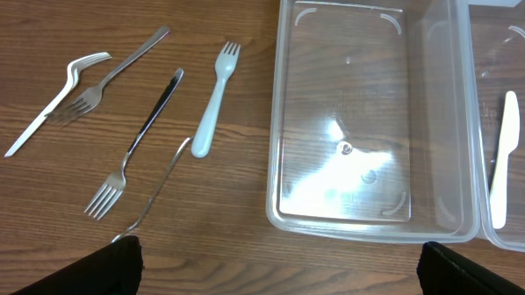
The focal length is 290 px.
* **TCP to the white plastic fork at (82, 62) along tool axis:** 30.0 centimetres
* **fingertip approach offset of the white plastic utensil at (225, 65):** 30.7 centimetres
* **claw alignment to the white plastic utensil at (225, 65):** Left: 7.4 centimetres / up: 0.9 centimetres
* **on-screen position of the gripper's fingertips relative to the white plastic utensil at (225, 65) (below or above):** Below
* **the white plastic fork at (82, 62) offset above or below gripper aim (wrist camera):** Up: 1.4 centimetres
